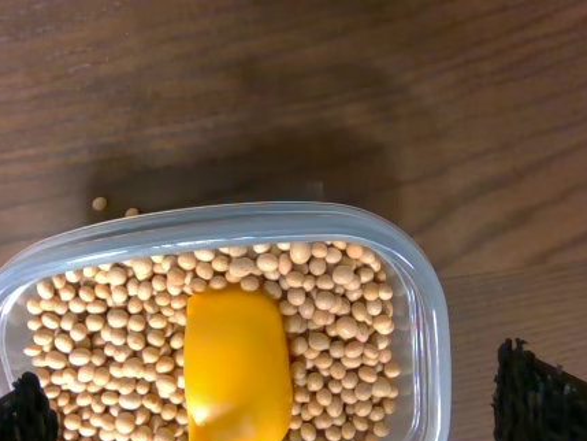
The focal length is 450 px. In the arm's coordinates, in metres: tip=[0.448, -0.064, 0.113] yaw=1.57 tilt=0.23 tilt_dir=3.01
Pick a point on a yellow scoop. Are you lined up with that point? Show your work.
Yellow scoop: at (238, 381)
Where the gripper would land: (252, 305)
Error right in the image ~ -0.005 m
Error up in the image ~ -0.025 m
Image right, in the arm's axes = (cos(yaw), sin(yaw)) = (cos(1.57), sin(1.57)) = (0.001, 1.000)
Image up, in the arm's axes = (-sin(yaw), cos(yaw)) = (-1.000, 0.001)
Move = error right * image right + error up * image up = -0.005 * (0.001, 1.000) + (-0.025) * (-1.000, 0.001) = (0.025, -0.005) m
Target = tip + move = (0.448, -0.064) + (0.025, -0.005) = (0.473, -0.069) m
Distance to move = sqrt(0.025**2 + (-0.005)**2) = 0.025 m
Lined up (within 0.02 m)? 0.025 >= 0.02, so no
